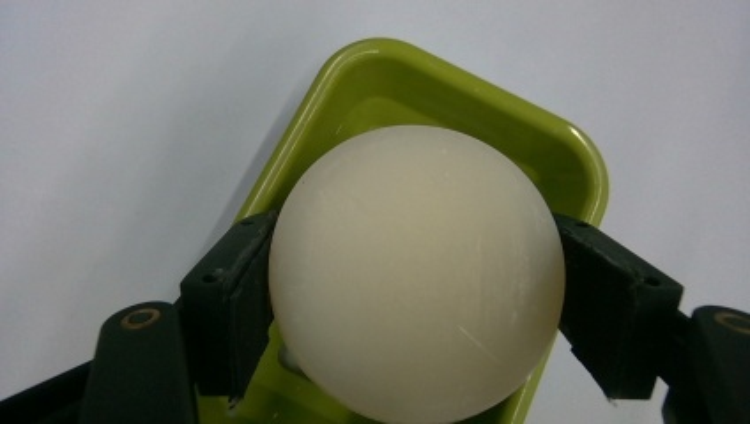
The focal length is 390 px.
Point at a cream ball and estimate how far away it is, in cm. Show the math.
Pixel: (418, 269)
Endpoints: (269, 274), (563, 274)
Apparent size = 563 - 269 = 294 px
Real size ≈ 6.0 cm
Depth = focal length · real size / apparent size = 390 · 6.0 / 294 = 8.0 cm
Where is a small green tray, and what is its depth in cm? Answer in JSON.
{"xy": [384, 83], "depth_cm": 12.9}
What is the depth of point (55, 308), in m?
0.129
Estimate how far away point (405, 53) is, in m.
0.118
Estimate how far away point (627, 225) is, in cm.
15.2
